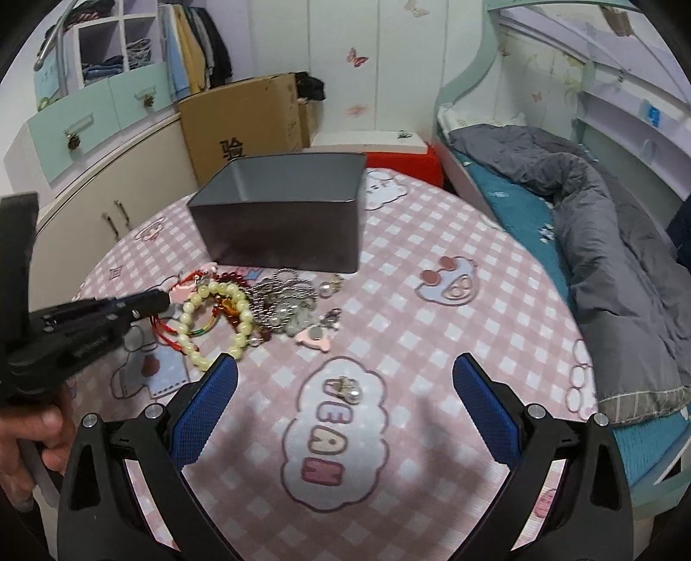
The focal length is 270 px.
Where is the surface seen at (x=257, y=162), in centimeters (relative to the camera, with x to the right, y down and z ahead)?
(-8.8, -12.1, 24.3)

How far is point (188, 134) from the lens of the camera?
2.763 ft

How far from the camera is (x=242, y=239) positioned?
0.204 meters

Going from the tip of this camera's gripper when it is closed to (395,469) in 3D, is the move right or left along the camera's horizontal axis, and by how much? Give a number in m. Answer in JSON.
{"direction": "right", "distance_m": 0.027}

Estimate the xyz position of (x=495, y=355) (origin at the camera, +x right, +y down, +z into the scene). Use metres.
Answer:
(0.105, 0.052, 0.160)

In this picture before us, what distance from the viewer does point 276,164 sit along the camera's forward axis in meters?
0.244

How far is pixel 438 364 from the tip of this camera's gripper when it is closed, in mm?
69

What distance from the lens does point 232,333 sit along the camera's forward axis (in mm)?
182

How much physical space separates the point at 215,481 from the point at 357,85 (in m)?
1.719

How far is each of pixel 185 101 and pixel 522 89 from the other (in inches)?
73.96

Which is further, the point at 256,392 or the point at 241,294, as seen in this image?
the point at 241,294

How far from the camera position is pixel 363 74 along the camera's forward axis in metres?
1.206

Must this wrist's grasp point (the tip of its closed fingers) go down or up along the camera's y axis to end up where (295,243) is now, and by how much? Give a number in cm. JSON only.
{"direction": "up", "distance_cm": 6.5}

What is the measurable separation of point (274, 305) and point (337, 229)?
0.071 m

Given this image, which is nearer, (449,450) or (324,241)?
(449,450)

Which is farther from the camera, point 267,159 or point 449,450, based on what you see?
point 267,159

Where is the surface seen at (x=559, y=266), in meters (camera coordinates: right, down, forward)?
(0.627, -0.044, 0.592)

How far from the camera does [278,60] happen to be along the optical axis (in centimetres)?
112.3

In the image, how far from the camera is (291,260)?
0.215m

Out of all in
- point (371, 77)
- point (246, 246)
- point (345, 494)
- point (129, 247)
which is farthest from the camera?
point (371, 77)

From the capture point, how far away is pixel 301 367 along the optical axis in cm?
16.3

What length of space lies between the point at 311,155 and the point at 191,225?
16.9cm

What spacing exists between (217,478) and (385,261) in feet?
0.675

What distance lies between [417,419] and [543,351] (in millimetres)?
114

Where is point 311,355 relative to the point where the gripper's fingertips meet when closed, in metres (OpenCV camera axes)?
(-0.023, 0.012, 0.040)

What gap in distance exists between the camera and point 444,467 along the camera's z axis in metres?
0.114

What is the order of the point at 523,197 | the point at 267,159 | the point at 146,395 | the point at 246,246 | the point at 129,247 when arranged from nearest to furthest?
the point at 146,395, the point at 246,246, the point at 267,159, the point at 129,247, the point at 523,197
